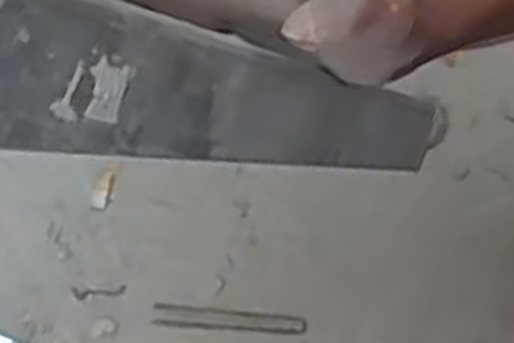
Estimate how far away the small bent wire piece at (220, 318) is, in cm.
71.7
